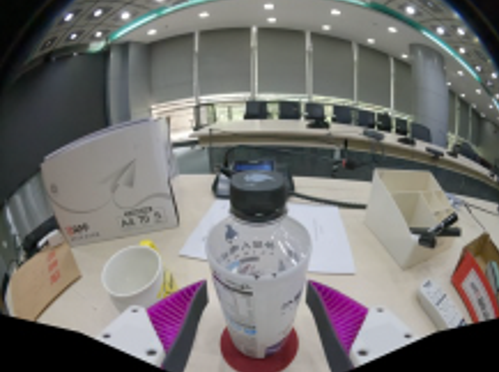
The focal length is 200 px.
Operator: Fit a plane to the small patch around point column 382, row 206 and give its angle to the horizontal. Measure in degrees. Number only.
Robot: 90
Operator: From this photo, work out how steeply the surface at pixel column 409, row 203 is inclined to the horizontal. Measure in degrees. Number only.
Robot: 89
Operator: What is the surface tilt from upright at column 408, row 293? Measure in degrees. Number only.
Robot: 90
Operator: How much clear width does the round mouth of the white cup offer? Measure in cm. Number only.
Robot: 7.6
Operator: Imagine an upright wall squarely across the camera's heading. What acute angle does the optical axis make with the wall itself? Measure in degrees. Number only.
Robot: 66
